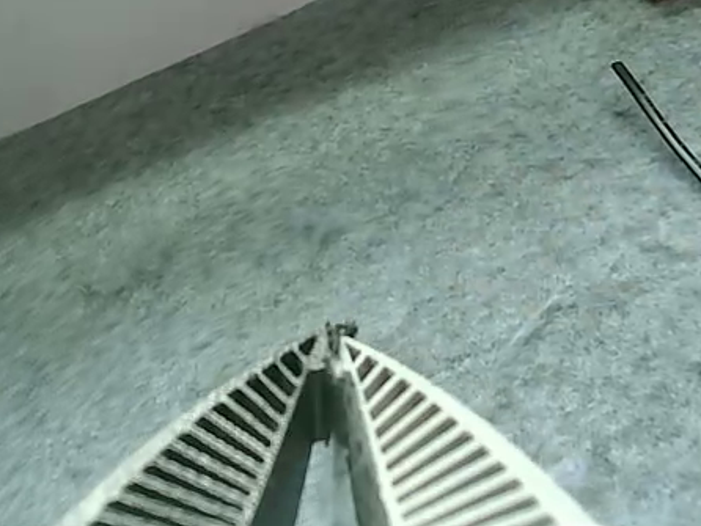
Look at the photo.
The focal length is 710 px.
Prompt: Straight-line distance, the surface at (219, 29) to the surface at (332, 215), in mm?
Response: Approximately 198 mm.

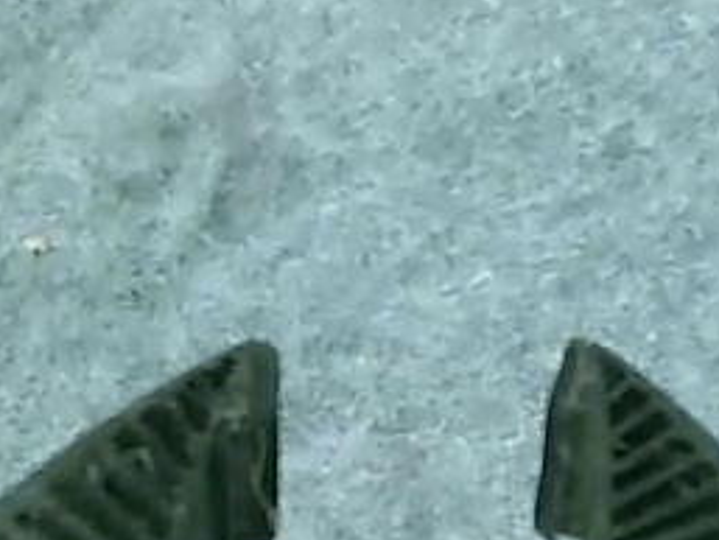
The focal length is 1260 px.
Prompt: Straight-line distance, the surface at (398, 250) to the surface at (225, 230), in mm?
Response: Approximately 27 mm.

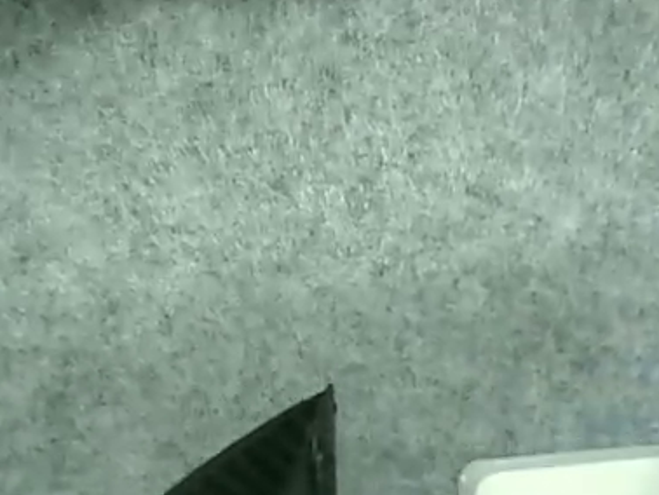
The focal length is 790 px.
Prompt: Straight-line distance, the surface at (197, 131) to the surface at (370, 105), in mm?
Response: Approximately 33 mm.

